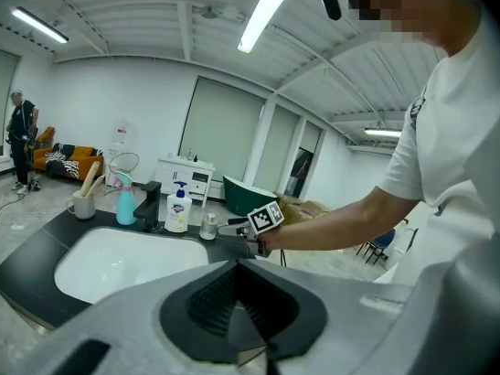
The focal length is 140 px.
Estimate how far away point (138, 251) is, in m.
0.376
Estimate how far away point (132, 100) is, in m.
2.131
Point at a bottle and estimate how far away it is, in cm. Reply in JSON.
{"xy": [207, 229], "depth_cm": 52.2}
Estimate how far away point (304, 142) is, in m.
3.394
